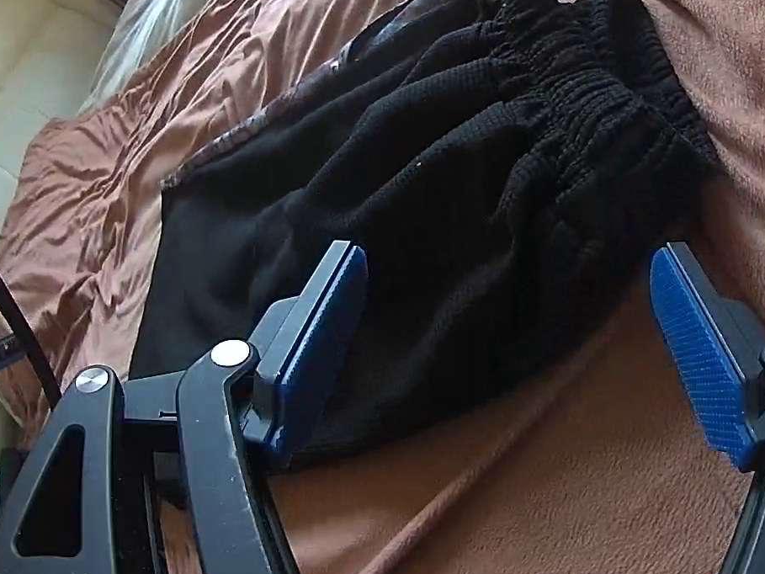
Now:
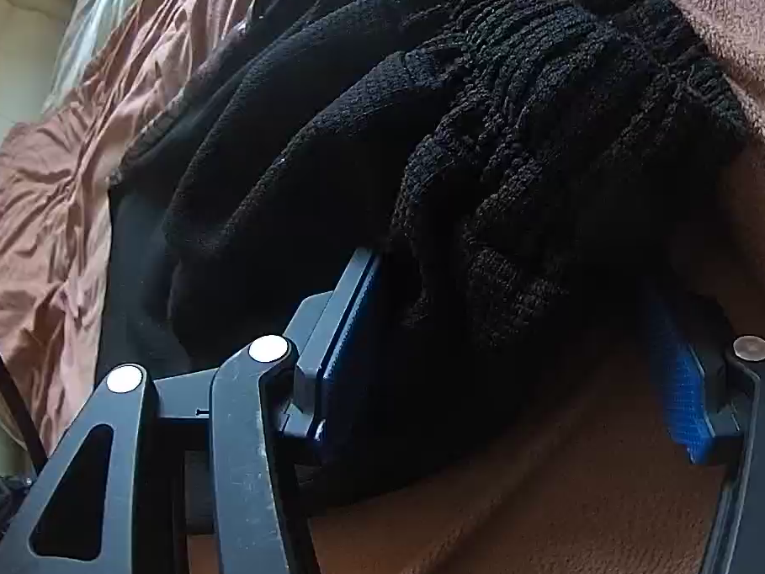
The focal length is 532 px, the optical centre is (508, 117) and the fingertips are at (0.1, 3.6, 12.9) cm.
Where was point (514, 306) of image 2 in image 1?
[577, 255]
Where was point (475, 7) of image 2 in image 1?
[553, 78]
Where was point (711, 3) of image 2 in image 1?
[706, 85]
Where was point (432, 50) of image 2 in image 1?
[525, 103]
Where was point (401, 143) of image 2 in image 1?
[505, 160]
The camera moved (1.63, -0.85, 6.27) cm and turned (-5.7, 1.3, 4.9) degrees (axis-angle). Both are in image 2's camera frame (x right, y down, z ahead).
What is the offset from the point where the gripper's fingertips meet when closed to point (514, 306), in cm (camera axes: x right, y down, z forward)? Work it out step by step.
In image 1: (577, 255)
Lens distortion: small
Without the rotation = (577, 255) rotated by (5.7, -1.3, -4.9) degrees = (573, 194)
Shift in y = 194 - 306 = -112 px
Pixels from centre = 194 - 117 = 77 px
Depth = (focal length · move down - pixels from centre · move ahead) / shift = (532 · (-0.85) - 77 · 6.27) / (-112) = (-452.2 - 482.79) / (-112) = -934.99 / (-112) = 8.3 cm
Right of the camera = (x - centre x) · depth / focal length = (514 - 508) · 8.3 / 532 = 0.1 cm
Down from the camera = (y - centre y) · depth / focal length = (306 - 117) · 8.3 / 532 = 2.9 cm
Offset = (right, down, depth) - fingertips = (0.1, 2.9, 8.3) - (0.1, 3.6, 12.9) = (0.0, -0.7, -4.6) cm
Between the fingers? maybe
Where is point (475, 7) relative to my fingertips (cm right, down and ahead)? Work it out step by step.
In image 1: (553, 78)
Lens distortion: small
Without the rotation = (553, 78) rotated by (5.7, -1.3, -4.9) degrees = (536, 21)
Shift in x = 536 - 475 = 61 px
Pixels from centre = 536 - 508 = 28 px
Depth = (focal length · move right - pixels from centre · move ahead) / shift = (532 · 1.63 - 28 · 6.27) / 61 = (867.16 - 175.56) / 61 = 691.6 / 61 = 11.3 cm
Right of the camera = (x - centre x) · depth / focal length = (475 - 508) · 11.3 / 532 = -0.7 cm
Down from the camera = (y - centre y) · depth / focal length = (7 - 117) · 11.3 / 532 = -2.3 cm
Offset = (right, down, depth) - fingertips = (-0.7, -2.3, 11.3) - (0.1, 3.6, 12.9) = (-0.8, -5.9, -1.6) cm
Between the fingers? no
